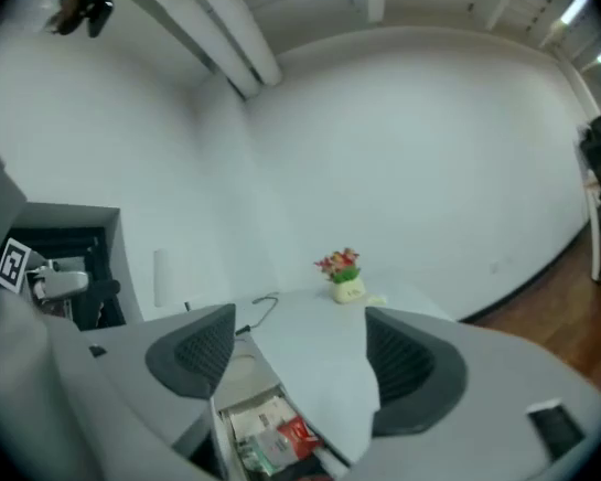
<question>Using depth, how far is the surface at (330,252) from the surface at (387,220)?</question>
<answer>Around 0.442 m</answer>
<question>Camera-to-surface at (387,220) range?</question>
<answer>Around 1.022 m</answer>
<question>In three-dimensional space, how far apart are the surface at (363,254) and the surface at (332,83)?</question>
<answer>Around 1.349 m</answer>
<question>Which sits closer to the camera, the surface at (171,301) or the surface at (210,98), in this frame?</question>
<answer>The surface at (171,301)</answer>
